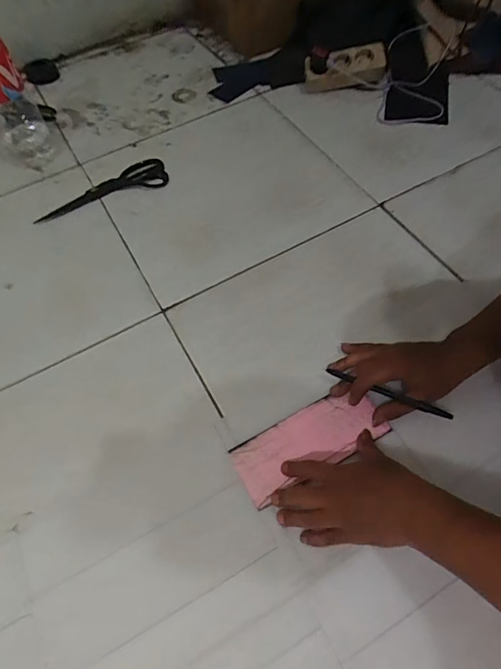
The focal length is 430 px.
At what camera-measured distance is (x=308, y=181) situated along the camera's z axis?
2.515ft

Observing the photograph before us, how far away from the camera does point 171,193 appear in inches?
30.15

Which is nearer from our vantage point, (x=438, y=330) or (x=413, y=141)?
(x=438, y=330)

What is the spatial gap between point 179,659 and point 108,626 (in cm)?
7.8

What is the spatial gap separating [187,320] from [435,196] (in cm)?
47.0

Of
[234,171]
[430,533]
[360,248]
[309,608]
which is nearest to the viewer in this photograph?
[430,533]

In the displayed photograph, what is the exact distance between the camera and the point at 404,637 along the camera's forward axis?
0.418 metres

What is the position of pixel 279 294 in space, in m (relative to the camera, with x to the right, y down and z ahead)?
(0.043, -0.059, 0.631)

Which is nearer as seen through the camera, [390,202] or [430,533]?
[430,533]

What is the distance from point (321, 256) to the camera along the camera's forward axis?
0.667 m

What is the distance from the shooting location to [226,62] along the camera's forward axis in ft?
3.185

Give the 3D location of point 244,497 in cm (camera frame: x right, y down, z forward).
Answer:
(-0.7, 18.6, 49.1)

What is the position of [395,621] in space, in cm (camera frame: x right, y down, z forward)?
(14.3, 28.2, 42.4)

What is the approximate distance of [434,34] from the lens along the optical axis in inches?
34.87

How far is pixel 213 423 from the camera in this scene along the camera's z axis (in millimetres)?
543

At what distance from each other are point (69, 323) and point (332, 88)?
706mm

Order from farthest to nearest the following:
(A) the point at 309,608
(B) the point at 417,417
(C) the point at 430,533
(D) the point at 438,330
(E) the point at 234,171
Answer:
(E) the point at 234,171
(D) the point at 438,330
(B) the point at 417,417
(A) the point at 309,608
(C) the point at 430,533

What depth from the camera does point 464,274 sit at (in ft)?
2.078

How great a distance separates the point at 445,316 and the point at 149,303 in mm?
422

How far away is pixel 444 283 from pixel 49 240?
0.616 m

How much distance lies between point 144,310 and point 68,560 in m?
0.332

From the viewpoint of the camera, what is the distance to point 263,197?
755 mm

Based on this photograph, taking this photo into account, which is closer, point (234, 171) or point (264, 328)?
point (264, 328)
